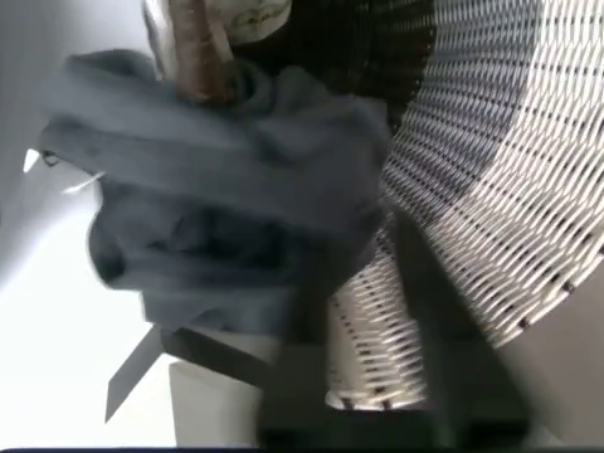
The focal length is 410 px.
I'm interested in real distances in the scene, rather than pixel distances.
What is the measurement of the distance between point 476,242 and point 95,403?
0.678m

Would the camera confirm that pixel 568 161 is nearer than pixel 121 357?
Yes

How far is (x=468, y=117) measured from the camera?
1.302 feet

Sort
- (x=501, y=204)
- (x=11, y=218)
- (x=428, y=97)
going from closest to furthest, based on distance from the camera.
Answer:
(x=501, y=204) → (x=428, y=97) → (x=11, y=218)

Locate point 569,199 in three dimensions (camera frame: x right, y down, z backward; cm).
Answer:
(20.3, -2.1, -29.3)

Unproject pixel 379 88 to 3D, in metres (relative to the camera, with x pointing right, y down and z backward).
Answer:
(0.101, -0.181, -0.526)

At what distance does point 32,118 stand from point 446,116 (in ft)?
1.615

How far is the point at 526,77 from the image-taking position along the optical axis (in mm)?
337

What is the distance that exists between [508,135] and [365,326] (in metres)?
0.213

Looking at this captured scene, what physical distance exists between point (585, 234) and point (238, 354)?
628mm

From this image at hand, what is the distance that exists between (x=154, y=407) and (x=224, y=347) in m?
0.181

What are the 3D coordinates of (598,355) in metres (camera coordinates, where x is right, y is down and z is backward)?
(0.535, 0.233, -0.689)

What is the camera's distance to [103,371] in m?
0.683

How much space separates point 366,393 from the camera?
28.8 cm

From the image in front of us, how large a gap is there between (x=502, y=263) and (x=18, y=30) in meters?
0.570

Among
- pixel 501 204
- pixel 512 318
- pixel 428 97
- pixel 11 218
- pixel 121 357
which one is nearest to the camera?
pixel 512 318

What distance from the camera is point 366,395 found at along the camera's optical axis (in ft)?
0.940

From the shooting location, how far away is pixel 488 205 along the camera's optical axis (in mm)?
349

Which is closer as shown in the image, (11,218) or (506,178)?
(506,178)

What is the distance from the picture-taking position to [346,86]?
0.564 m

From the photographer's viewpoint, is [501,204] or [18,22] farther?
[18,22]

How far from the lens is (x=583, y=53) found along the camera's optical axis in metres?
0.287

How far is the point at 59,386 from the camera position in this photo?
26.31 inches
